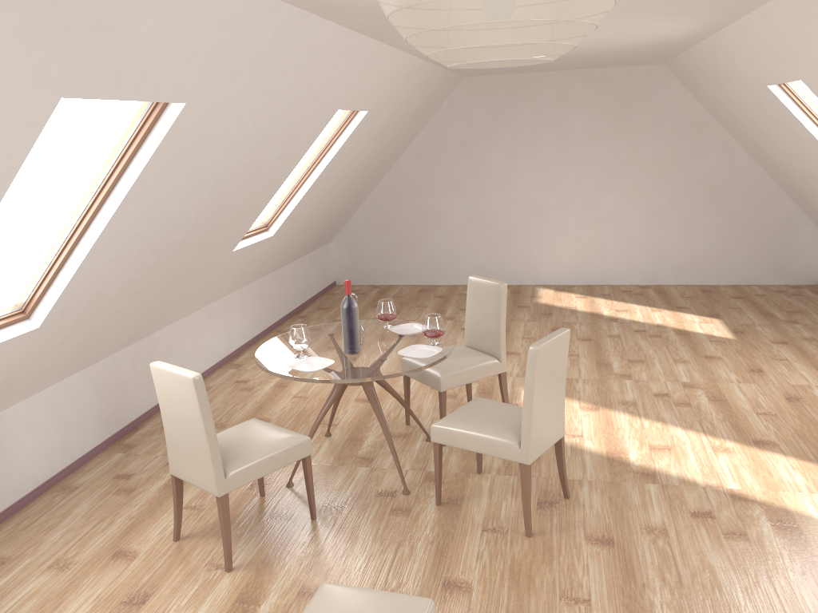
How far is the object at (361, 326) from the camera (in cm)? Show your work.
Opposite edges: (353, 292), (363, 343)
True size ≈ 31.0 cm
Size in pixels = √((363 - 353)² + (343 - 292)²) = 52 px
Focal length ≈ 710 px
Distance from the camera = focal length × true size / size in pixels = 710 × 31.0 / 52 = 423.3 cm
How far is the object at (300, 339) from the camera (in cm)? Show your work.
Opposite edges: (300, 323), (300, 358)
True size ≈ 20.2 cm
Size in pixels = 358 - 323 = 35 px
Distance from the camera = focal length × true size / size in pixels = 710 × 20.2 / 35 = 409.8 cm
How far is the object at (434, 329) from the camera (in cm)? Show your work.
Opposite edges: (433, 313), (435, 345)
True size ≈ 19.5 cm
Size in pixels = √((435 - 433)² + (345 - 313)²) = 32 px
Distance from the camera = focal length × true size / size in pixels = 710 × 19.5 / 32 = 432.7 cm
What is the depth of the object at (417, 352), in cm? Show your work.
Opposite edges: (398, 351), (442, 351)
True size ≈ 25.0 cm
Size in pixels = 442 - 398 = 44 px
Distance from the camera = focal length × true size / size in pixels = 710 × 25.0 / 44 = 403.4 cm
